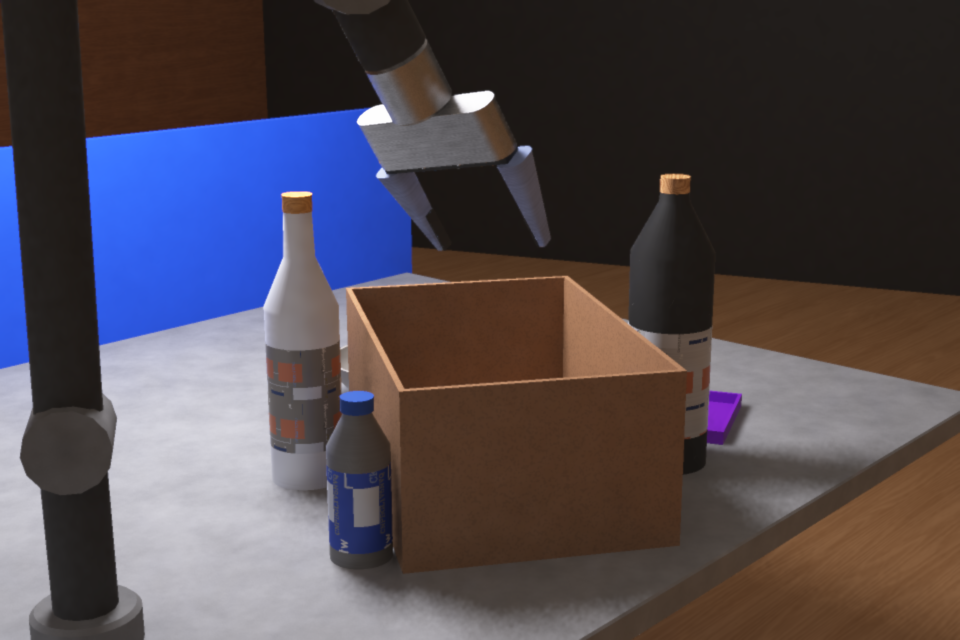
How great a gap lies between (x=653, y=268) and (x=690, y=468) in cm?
22.2

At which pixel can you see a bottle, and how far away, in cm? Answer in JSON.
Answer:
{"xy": [359, 486], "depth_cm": 113.2}

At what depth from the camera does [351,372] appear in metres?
1.453

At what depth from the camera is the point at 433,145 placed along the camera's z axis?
3.109 feet

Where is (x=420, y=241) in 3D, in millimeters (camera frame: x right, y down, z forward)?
(-247, -326, 5363)

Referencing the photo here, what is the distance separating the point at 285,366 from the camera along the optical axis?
1.296 meters

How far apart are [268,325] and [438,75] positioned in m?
0.456

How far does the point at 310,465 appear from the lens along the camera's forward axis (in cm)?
132.2

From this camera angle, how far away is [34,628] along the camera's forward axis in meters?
0.987

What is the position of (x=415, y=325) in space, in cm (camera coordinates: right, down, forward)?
(-7.4, 0.6, 148.1)

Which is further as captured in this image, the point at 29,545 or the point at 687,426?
the point at 687,426

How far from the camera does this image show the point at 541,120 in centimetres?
502.1

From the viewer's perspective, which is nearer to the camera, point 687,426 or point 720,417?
point 687,426

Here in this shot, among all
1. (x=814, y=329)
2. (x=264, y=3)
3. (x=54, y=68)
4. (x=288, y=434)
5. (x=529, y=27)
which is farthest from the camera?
(x=264, y=3)

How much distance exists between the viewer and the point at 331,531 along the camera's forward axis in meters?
1.158

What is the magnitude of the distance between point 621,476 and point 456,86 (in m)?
4.110

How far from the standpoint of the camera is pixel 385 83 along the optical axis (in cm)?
91.0

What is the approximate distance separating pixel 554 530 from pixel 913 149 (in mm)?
3716
